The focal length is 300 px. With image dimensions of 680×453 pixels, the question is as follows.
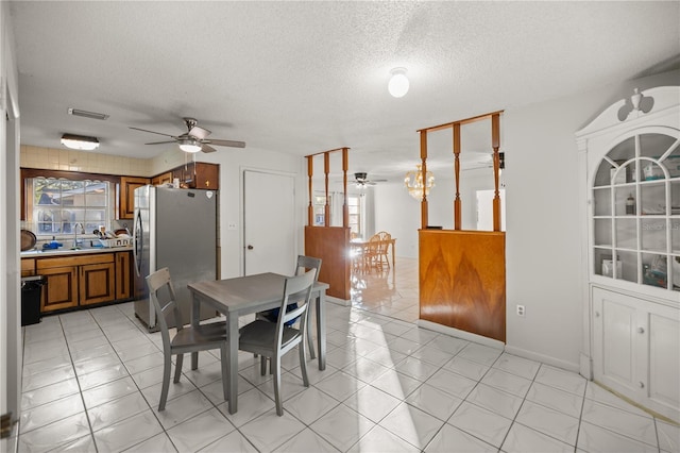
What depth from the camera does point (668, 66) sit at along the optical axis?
214cm

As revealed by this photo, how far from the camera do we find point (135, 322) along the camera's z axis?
12.6ft

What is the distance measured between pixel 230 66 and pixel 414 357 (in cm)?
289

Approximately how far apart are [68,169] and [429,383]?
5.82 metres

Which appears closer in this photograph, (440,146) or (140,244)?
(140,244)

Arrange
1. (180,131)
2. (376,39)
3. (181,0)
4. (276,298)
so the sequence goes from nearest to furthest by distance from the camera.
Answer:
(181,0), (376,39), (276,298), (180,131)

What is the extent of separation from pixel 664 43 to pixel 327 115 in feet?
8.16

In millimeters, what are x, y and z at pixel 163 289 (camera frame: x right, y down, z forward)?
(-2183, 780, 3758)

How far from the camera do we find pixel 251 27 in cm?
170

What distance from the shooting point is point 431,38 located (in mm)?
1812

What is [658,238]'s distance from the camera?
2.09m

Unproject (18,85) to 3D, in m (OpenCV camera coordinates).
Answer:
(-2.51, -1.10, 2.38)

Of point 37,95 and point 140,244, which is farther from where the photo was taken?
point 140,244

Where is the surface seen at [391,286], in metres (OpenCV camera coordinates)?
(0.98, 1.15, 5.81)

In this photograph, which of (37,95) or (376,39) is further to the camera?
(37,95)

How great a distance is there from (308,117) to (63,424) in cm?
310

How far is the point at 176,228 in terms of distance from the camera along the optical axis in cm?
369

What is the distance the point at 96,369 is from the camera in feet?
8.77

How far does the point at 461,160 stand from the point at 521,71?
3.55m

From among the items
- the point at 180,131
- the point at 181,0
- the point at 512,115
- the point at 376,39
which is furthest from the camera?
the point at 180,131

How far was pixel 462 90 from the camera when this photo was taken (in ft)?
8.37

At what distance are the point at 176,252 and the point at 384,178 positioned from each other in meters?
5.55

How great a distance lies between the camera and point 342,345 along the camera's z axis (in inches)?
125
